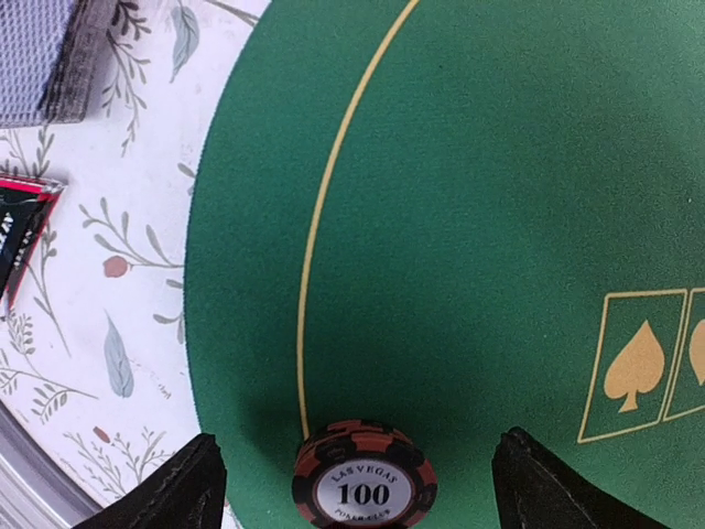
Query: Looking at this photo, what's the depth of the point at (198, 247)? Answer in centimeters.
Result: The estimated depth of the point at (198, 247) from the camera is 10.0 cm.
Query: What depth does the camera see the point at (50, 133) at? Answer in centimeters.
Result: The point at (50, 133) sits 9.7 cm from the camera.
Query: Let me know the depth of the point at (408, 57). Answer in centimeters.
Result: The distance between the lens and the point at (408, 57) is 9.2 cm.
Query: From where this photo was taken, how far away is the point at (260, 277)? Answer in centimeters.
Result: The camera depth at the point at (260, 277) is 10.1 cm.
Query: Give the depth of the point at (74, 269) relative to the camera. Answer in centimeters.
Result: The camera depth at the point at (74, 269) is 10.4 cm.
